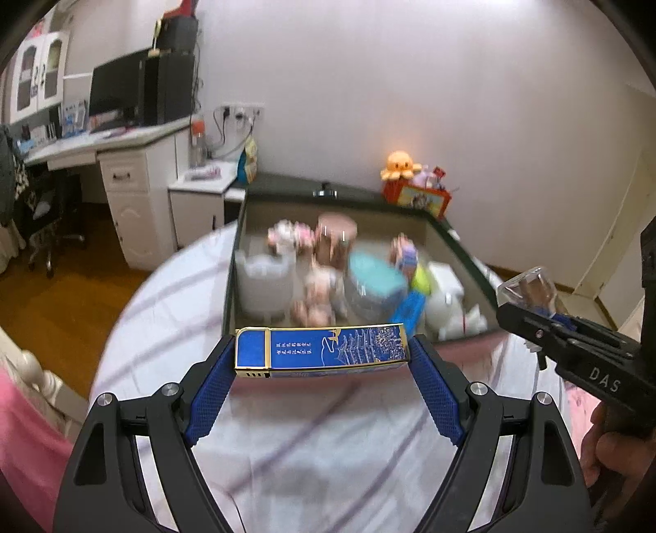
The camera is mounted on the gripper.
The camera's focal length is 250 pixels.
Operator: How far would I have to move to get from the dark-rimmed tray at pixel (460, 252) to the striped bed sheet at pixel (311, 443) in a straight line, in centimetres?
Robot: Around 28.5 cm.
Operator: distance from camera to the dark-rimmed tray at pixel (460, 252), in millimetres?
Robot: Close to 301 mm.
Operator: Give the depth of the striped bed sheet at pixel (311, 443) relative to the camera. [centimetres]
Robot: 15.2 cm.
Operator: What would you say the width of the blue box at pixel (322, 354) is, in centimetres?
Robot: About 2.0 cm, judging by the image.
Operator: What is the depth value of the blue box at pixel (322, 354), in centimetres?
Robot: Approximately 10.3 cm.
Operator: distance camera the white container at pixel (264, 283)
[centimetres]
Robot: Its depth is about 21.1 cm.
